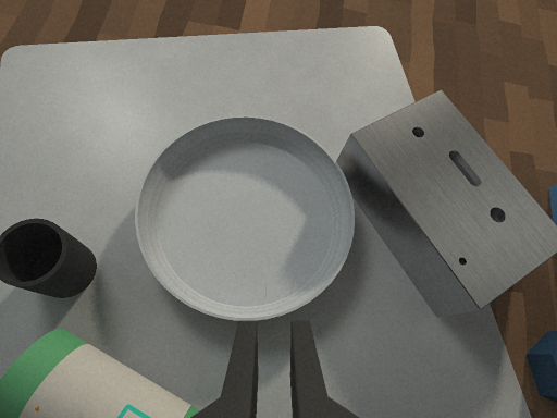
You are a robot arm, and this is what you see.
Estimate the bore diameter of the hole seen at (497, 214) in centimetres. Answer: 0.9 centimeters
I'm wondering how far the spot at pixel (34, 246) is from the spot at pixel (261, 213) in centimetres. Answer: 12.6 centimeters
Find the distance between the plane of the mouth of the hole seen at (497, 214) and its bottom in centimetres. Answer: 0.6 centimeters
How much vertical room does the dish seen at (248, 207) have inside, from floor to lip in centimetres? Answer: 1.8 centimeters
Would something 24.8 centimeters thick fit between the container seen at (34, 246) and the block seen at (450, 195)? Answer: no
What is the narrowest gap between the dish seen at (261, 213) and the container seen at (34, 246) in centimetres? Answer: 2.8 centimeters
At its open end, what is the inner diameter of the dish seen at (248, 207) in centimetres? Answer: 12.4 centimeters
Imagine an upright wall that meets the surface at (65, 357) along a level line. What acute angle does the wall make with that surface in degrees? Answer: 45°
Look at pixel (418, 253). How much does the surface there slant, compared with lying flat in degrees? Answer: 90°
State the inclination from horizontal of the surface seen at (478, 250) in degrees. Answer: 0°
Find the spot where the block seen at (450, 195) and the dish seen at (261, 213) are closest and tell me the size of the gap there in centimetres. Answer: 0.6 centimeters
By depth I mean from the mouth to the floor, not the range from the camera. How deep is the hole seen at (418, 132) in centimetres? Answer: 0.6 centimeters
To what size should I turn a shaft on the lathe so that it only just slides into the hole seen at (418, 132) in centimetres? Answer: 0.7 centimeters
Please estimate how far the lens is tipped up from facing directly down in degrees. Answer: 22°
